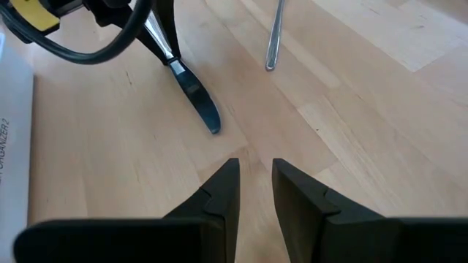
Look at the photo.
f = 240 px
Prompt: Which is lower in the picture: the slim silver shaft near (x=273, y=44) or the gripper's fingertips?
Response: the gripper's fingertips

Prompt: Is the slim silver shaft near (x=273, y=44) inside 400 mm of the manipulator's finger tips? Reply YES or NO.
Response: YES

